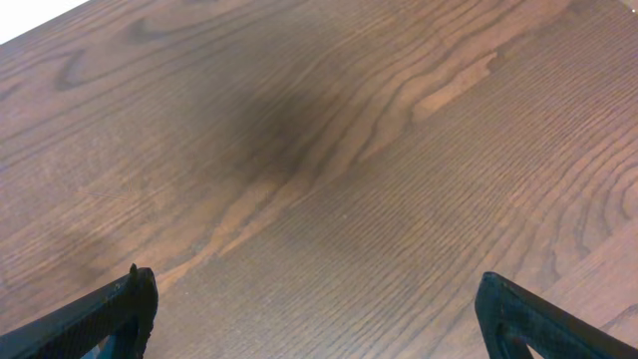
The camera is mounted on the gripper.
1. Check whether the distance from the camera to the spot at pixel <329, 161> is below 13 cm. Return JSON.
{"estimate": false}
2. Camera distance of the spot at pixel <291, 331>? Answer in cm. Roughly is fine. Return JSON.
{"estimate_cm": 26}
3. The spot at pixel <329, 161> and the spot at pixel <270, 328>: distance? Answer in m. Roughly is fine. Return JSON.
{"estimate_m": 0.16}
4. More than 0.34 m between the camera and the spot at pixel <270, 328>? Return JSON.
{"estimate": false}
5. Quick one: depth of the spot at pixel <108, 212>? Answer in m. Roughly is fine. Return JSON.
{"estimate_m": 0.30}
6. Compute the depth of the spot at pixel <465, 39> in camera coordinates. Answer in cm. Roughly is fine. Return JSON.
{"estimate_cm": 35}
